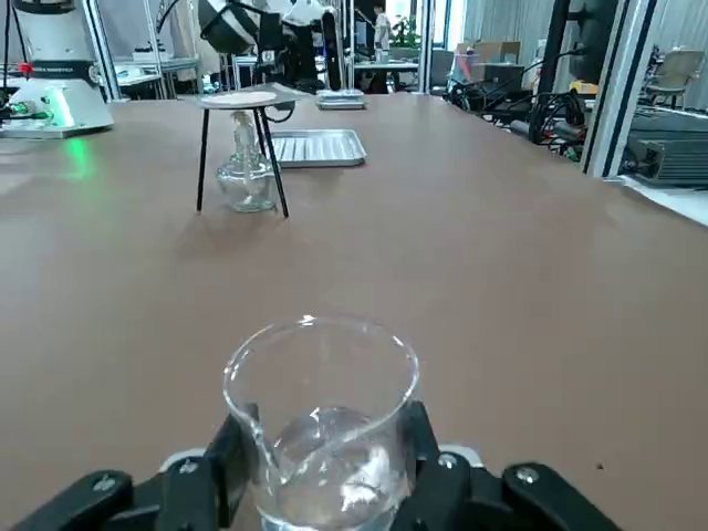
Estimate the true distance between point 488,104 and the tripod at pixel 235,100. Answer in millimetres. Just the number.
1018
So is the alcohol lamp at pixel 245,178 further from the camera than 220 mm, would you say?
yep
Any idea how far the alcohol lamp at pixel 245,178 is from point 332,143, in millimetres? Just the number.
358
How far away does point 155,499 sit from the point where this was shot, in millimetres? Just the number.
95
In this image, which is closer: point 488,104 or the tripod at pixel 235,100?
tripod at pixel 235,100
How far off is point 85,202 from whoever took this picture, in millimetres? Just the number.
553
